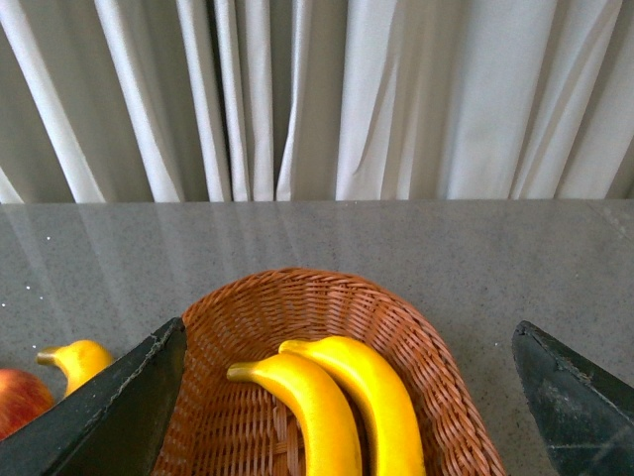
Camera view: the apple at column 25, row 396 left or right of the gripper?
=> left
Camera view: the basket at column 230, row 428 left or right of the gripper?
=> left
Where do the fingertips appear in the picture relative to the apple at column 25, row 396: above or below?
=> above
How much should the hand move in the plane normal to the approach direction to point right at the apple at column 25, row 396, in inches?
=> left: 8.8 inches, down: 6.8 inches
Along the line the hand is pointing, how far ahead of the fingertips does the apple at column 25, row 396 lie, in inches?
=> 4.6 inches
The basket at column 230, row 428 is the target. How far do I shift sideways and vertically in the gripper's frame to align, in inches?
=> left: 3.1 inches, down: 8.6 inches
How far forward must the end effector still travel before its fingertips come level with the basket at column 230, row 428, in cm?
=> 12.3 centimeters
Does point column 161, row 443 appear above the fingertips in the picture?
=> no
